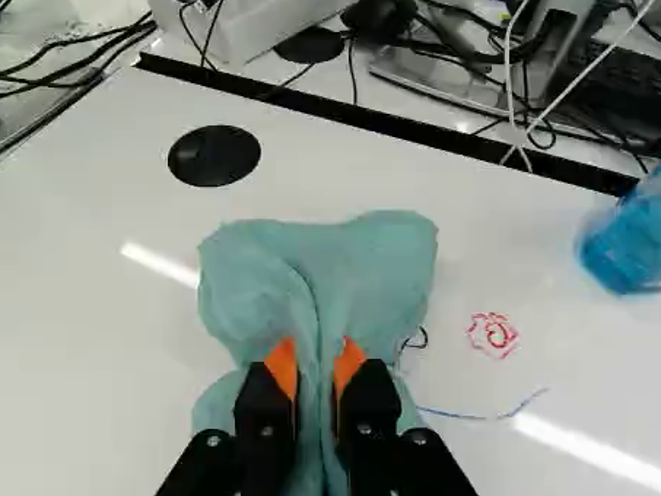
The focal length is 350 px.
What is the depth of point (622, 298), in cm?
26.2
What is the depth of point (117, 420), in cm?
21.8
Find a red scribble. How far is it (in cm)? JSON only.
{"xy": [495, 334], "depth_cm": 24.7}
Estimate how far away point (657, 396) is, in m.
0.225
